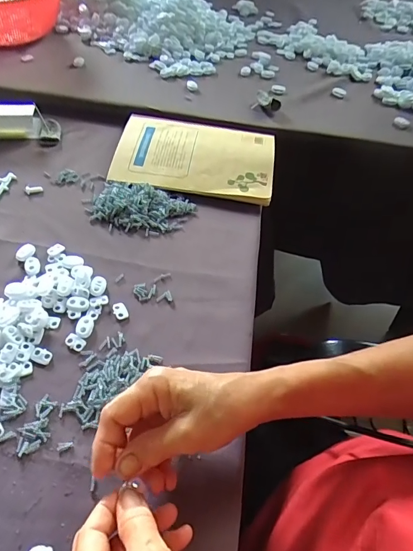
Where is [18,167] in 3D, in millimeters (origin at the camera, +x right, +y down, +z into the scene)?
(-248, -142, 528)

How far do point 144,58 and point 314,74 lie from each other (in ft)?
0.974

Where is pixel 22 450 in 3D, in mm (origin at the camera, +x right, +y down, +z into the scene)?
(-145, 138, 311)

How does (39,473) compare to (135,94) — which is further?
(135,94)

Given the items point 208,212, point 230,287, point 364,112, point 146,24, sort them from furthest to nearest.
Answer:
point 146,24 > point 364,112 > point 208,212 > point 230,287

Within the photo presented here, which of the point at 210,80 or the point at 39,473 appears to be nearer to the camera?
the point at 39,473

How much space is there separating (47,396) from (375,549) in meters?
0.267

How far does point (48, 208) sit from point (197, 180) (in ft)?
0.614

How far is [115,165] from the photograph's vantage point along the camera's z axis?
0.527 m

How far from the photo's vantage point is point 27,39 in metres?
0.717

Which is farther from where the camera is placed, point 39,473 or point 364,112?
point 364,112

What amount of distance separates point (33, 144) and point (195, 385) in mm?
457

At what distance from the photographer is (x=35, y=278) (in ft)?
1.355

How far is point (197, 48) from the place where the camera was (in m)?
0.744

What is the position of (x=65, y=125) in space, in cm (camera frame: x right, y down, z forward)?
(-21.2, -22.5, 60.6)

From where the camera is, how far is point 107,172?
1.732 feet

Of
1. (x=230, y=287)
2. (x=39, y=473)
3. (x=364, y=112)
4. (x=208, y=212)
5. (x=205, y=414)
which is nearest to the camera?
(x=205, y=414)

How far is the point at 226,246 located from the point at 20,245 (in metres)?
0.232

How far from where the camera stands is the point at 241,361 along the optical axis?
374 millimetres

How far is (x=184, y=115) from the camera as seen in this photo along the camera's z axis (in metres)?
0.615

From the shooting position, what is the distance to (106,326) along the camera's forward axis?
389 mm

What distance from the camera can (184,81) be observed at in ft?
2.177

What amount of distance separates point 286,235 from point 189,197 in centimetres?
36.3
